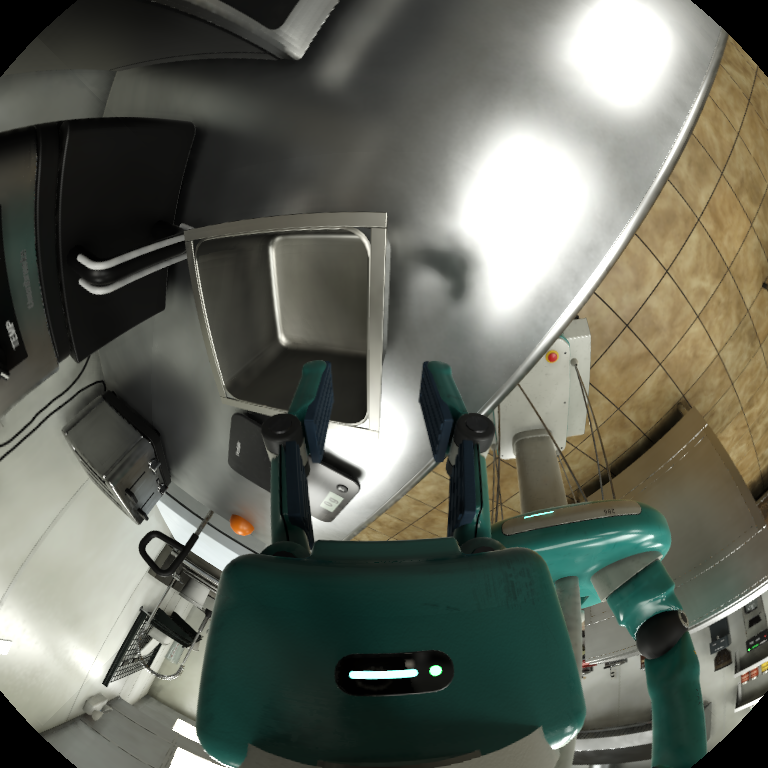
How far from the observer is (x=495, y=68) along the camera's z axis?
0.13 meters

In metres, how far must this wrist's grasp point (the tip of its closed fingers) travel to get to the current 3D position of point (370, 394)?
0.07

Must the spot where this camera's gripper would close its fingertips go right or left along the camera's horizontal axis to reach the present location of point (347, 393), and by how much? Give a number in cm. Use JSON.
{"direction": "left", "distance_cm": 2.9}

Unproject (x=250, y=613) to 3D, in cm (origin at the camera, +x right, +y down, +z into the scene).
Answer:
(-2.4, 4.1, 3.8)

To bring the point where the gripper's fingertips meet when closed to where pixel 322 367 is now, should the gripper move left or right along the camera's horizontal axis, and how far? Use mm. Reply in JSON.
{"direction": "left", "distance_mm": 25}

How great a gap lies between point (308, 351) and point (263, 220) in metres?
0.17

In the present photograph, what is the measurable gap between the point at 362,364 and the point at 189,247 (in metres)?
0.19

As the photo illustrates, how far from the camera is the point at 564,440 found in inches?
40.37

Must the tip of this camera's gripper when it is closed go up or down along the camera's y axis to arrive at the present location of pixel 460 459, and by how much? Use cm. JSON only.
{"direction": "down", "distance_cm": 1.8}

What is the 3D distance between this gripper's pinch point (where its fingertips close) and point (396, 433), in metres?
0.23

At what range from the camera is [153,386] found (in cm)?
45.3

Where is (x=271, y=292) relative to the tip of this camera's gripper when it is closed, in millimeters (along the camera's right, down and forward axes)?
(-113, -101, 145)

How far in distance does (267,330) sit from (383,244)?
0.616ft

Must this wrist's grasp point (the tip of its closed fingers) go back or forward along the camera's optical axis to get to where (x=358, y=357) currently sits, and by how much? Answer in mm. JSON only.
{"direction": "forward", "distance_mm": 165}

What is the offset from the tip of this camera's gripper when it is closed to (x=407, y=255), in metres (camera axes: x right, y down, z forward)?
(0.024, -0.118, 0.104)

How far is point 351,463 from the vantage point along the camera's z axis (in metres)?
0.41

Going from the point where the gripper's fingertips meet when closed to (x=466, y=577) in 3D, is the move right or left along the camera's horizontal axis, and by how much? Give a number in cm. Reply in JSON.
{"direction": "right", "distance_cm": 1.9}

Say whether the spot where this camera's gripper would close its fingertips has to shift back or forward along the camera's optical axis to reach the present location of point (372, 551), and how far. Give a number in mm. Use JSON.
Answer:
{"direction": "back", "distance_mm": 80}

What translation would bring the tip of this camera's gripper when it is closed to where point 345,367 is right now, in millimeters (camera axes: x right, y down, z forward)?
(-35, -23, 153)

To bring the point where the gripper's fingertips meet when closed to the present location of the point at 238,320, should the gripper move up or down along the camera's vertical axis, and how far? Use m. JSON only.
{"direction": "up", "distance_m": 0.065}
